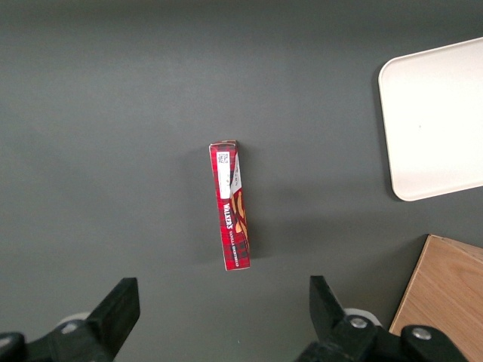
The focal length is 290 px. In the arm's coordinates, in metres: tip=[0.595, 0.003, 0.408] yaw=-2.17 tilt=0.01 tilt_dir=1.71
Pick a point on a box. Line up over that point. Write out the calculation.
Box: at (223, 151)
Spot straight below the gripper: (237, 179)
Error right in the image ≈ -0.019 m
Error up in the image ≈ 0.052 m
Image right, in the arm's axes = (cos(yaw), sin(yaw)) = (cos(-2.17), sin(-2.17)) = (-0.564, -0.826)
Image up, in the arm's axes = (-sin(yaw), cos(yaw)) = (0.826, -0.564)
Move = error right × image right + error up × image up = -0.019 × (-0.564, -0.826) + 0.052 × (0.826, -0.564) = (0.054, -0.014) m
New position = tip + move = (0.595, 0.003) + (0.054, -0.014) = (0.649, -0.011) m
Length of the move = √(0.054² + (-0.014)²) = 0.056 m
Lined up before the move (within 0.02 m)? 0.056 ≥ 0.02, so no
